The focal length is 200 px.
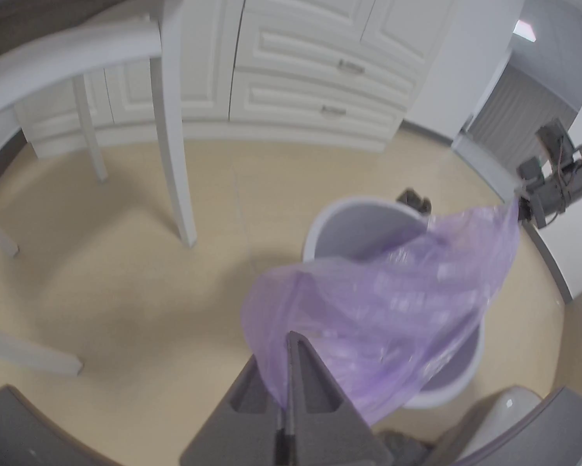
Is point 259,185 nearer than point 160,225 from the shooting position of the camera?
No

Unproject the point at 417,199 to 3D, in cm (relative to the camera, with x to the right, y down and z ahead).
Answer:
(31.6, -8.3, 45.6)

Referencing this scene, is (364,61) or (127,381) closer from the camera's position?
(127,381)

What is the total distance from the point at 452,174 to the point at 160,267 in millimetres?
1807

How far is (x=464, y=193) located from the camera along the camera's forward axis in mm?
1087

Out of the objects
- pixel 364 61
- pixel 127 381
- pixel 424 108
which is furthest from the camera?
pixel 424 108

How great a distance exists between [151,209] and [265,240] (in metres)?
0.292

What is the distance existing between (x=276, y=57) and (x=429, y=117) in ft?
5.797

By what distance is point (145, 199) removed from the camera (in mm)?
441

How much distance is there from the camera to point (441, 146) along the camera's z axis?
175.1 cm

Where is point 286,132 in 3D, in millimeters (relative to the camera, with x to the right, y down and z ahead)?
(-18, -407, 765)

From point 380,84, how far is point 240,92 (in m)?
0.546

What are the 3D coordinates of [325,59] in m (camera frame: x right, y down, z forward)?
(0.120, -0.578, 0.541)

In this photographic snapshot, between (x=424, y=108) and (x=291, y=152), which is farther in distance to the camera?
(x=424, y=108)

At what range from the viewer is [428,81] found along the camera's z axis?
1192 millimetres

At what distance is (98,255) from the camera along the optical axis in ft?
1.049

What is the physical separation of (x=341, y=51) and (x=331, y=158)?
0.406 metres

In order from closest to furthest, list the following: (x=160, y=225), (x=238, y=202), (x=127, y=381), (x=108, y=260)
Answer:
1. (x=127, y=381)
2. (x=108, y=260)
3. (x=160, y=225)
4. (x=238, y=202)

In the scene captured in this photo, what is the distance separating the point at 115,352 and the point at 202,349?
0.156m

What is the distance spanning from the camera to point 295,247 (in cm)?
47.0

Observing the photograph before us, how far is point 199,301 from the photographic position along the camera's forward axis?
1.102ft

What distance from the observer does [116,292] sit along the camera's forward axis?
0.961 ft

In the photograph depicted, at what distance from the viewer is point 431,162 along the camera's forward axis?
1219mm
